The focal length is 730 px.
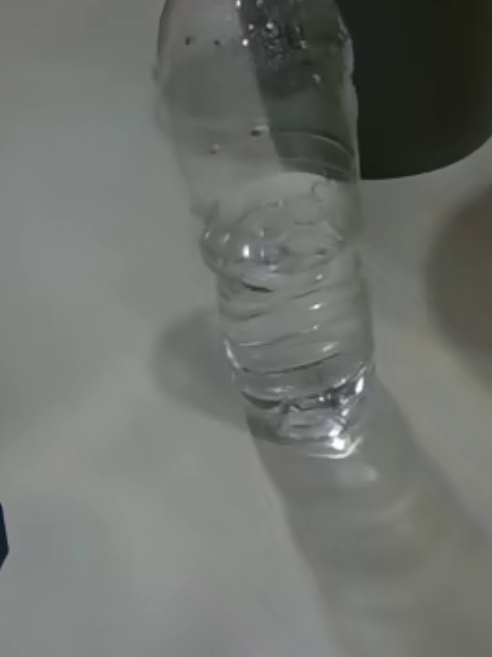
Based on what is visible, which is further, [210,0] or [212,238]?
[212,238]

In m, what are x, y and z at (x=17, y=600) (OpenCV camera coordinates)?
(-0.085, 0.102, 0.278)

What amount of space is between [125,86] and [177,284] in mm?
282

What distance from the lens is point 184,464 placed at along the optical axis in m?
0.313

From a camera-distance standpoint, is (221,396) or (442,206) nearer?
(221,396)

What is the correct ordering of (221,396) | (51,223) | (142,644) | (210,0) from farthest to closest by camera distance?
(51,223)
(221,396)
(142,644)
(210,0)

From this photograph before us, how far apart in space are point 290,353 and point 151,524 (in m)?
0.089

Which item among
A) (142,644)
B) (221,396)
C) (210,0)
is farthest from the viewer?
(221,396)

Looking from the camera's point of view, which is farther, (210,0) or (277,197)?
(277,197)

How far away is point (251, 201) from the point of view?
0.775 feet

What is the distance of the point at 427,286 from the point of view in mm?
370

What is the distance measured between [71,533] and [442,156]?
0.303 meters

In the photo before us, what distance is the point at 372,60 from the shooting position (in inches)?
15.17

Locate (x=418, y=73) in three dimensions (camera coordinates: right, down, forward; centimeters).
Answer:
(9.5, -14.0, 39.4)

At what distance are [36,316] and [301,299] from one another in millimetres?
196

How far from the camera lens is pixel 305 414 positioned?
0.307 meters

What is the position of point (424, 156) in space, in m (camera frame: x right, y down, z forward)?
(0.108, -0.104, 0.435)

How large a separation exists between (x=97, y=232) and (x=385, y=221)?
0.577 feet

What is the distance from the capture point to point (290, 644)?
25.0cm

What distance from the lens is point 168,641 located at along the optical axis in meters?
0.258

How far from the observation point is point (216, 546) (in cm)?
28.2

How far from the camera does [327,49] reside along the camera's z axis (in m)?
0.216

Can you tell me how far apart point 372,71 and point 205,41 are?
20.8cm
